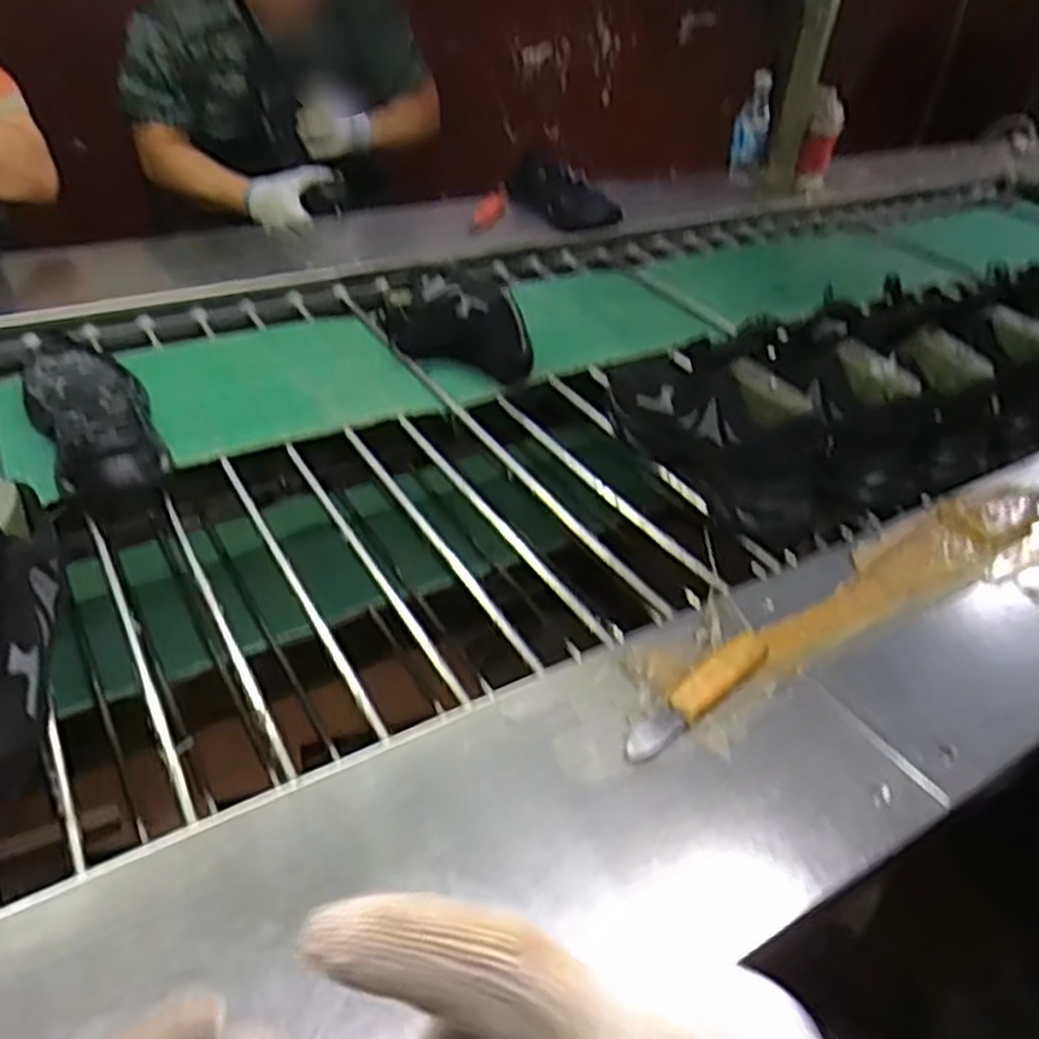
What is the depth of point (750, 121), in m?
1.696
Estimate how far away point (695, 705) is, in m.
0.629
